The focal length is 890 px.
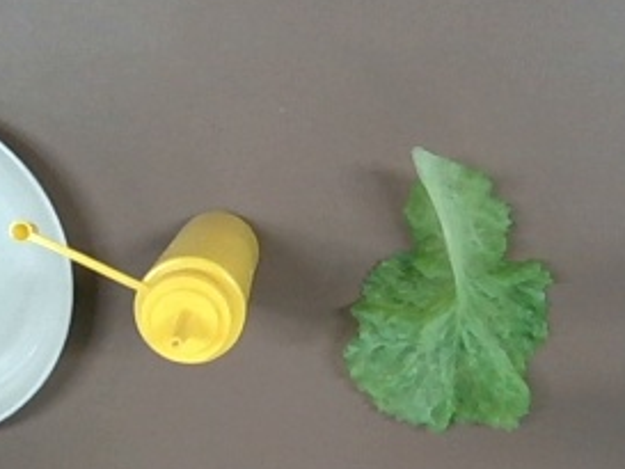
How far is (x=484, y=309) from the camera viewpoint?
1.623 ft

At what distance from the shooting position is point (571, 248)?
50.8 cm

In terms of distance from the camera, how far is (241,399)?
52.8 centimetres

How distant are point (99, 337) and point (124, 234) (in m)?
0.07

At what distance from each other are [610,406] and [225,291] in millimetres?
273

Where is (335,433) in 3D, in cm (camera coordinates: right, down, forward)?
(1.4, 12.1, 53.0)

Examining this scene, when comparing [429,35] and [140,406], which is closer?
[429,35]

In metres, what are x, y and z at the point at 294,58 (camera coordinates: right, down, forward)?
(-0.010, -0.096, 0.496)

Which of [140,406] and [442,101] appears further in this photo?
[140,406]

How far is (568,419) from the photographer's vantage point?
52.4 centimetres

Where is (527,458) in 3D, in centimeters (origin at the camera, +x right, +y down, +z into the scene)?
(13.1, 13.7, 52.9)

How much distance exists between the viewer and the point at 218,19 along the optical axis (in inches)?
19.44

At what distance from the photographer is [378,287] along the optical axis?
50.9 centimetres

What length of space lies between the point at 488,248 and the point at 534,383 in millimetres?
96

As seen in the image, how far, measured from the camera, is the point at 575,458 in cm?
52.8

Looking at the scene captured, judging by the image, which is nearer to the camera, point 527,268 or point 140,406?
point 527,268

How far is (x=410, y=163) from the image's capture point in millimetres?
503

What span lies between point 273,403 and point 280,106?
175mm

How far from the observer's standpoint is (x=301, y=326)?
52.0cm

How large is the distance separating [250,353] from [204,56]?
0.17 meters

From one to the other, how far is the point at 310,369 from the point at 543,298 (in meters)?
0.14
